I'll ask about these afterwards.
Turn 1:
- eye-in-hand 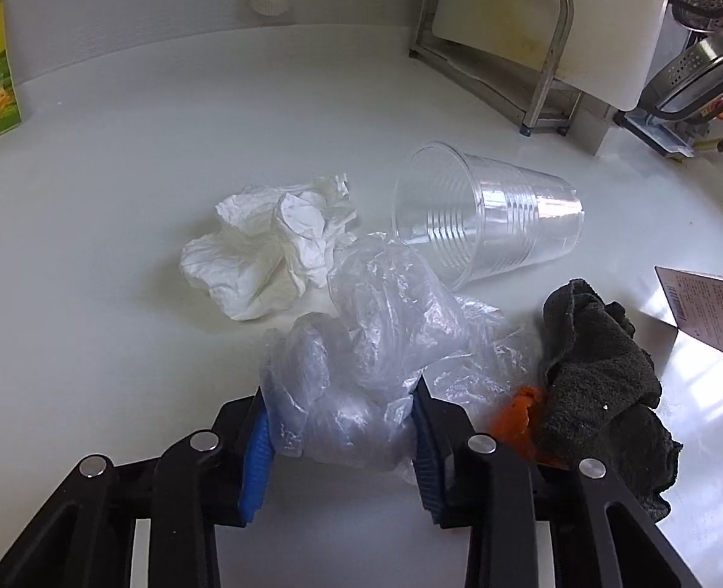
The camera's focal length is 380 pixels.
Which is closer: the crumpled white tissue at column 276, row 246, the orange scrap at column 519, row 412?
orange scrap
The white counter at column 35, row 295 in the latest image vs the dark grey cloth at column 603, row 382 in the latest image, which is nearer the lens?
dark grey cloth
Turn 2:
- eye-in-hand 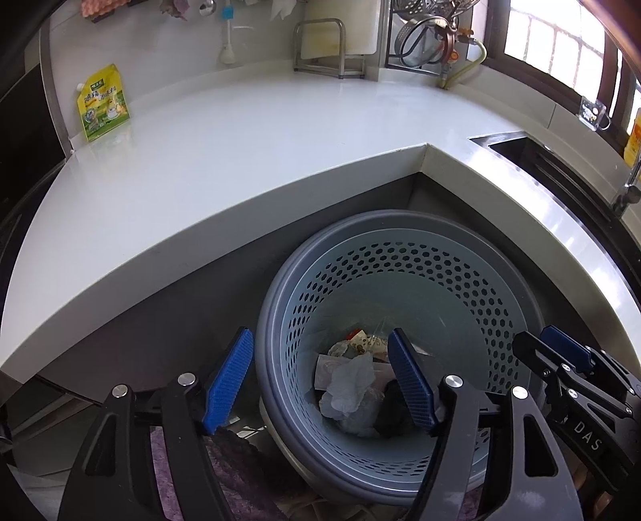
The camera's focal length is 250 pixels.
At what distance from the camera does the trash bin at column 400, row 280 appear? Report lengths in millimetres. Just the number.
311
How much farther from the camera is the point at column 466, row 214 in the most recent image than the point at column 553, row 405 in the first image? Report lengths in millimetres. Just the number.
118
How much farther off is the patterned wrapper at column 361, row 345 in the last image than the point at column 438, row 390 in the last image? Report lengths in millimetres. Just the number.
328
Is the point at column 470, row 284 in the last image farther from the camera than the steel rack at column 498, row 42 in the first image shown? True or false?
false
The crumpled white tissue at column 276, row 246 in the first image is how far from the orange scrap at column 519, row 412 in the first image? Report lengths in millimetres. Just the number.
118
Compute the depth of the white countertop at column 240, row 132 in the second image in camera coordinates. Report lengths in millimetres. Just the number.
216
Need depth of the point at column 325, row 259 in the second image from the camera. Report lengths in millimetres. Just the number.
235
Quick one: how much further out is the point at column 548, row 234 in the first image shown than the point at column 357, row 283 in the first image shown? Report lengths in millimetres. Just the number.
60
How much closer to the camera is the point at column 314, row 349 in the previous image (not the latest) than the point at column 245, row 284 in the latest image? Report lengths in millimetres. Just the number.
107
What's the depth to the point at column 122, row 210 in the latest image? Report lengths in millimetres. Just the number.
143
